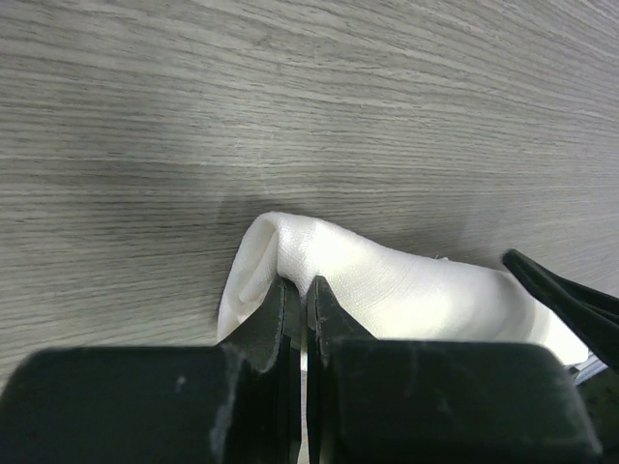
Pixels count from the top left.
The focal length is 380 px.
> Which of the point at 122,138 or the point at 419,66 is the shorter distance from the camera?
The point at 122,138
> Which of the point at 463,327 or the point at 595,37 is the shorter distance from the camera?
The point at 463,327
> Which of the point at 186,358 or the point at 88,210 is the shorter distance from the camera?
The point at 186,358
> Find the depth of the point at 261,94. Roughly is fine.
13 centimetres
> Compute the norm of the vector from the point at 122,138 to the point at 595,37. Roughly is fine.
26 centimetres
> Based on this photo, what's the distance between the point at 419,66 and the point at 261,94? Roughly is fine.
7 centimetres
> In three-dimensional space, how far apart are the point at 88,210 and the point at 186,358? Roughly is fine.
10 centimetres
